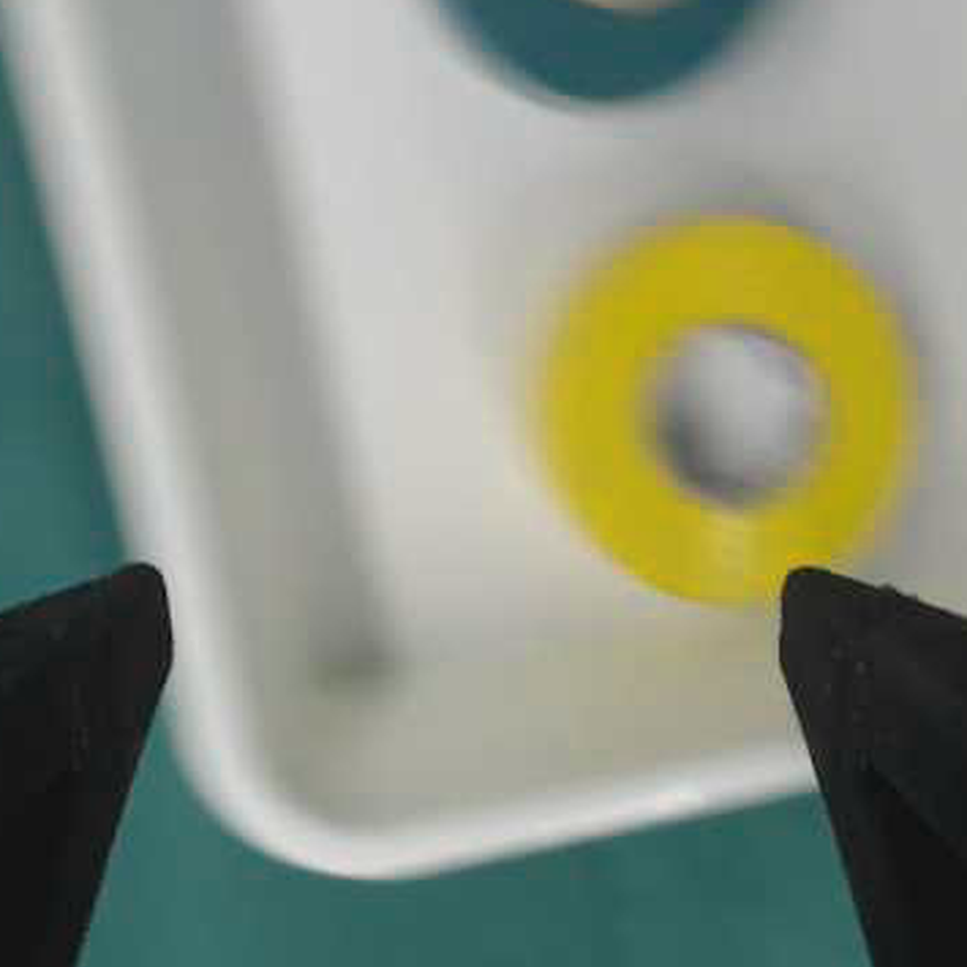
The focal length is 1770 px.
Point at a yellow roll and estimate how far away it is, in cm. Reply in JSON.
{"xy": [731, 409], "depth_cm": 34.9}
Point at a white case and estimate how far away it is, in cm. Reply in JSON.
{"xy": [284, 423], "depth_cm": 33.9}
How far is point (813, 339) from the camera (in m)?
0.341
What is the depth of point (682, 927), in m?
0.373
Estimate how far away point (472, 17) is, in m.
0.316
